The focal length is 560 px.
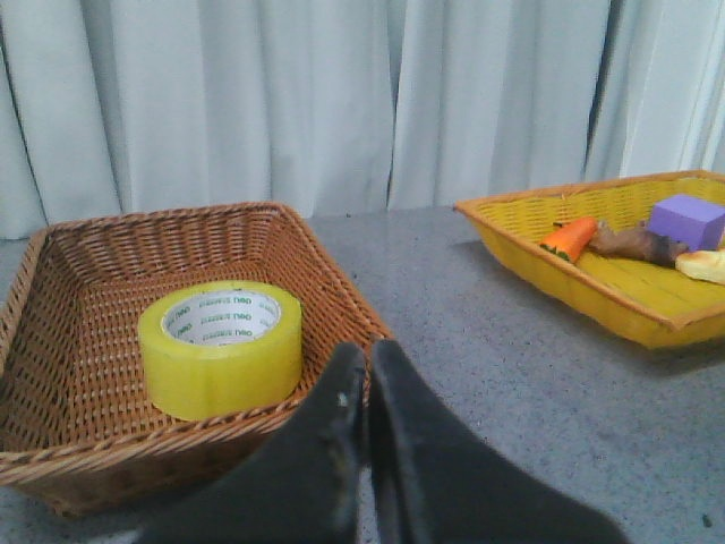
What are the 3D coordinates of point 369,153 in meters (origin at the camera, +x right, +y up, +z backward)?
(0.009, 0.126, -0.732)

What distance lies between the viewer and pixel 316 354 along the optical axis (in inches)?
16.97

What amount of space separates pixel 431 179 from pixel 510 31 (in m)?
0.219

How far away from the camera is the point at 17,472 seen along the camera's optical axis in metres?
0.255

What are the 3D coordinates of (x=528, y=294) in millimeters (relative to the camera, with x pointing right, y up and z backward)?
(170, -46, -575)

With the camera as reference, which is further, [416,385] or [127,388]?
[127,388]

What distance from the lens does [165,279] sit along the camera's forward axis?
549mm

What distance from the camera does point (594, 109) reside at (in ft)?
2.841

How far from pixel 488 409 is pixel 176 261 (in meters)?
0.337

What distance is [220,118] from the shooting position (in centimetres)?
66.5

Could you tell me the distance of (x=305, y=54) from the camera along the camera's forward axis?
0.677m

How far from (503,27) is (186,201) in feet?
1.541

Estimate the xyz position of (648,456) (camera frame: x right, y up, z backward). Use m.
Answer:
(0.191, -0.138, -0.377)

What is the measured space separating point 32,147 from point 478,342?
511mm

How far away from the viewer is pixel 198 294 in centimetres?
42.1

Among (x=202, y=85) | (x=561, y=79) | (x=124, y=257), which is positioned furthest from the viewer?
(x=561, y=79)

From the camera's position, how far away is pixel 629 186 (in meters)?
0.712

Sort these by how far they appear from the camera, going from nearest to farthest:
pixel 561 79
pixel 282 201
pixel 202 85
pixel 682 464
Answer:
pixel 682 464, pixel 202 85, pixel 282 201, pixel 561 79

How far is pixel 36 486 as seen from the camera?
27.2 cm

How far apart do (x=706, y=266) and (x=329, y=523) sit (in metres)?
0.650

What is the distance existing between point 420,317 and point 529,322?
0.102 meters

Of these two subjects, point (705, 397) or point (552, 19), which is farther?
point (552, 19)
